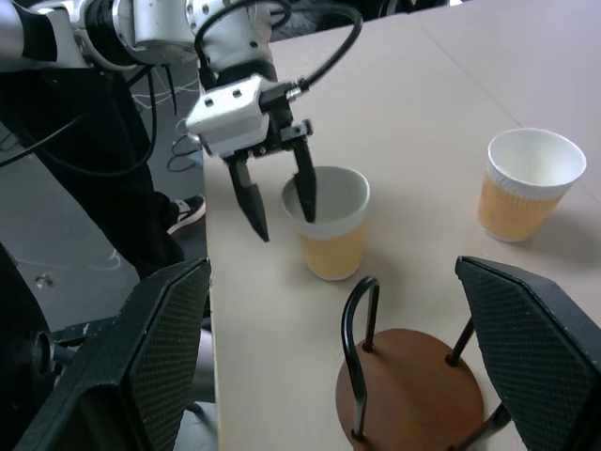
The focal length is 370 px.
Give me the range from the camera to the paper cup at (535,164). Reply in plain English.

The paper cup at (535,164) has a depth from the camera of 33 cm.

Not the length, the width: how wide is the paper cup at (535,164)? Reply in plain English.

The breadth of the paper cup at (535,164) is about 7 cm.

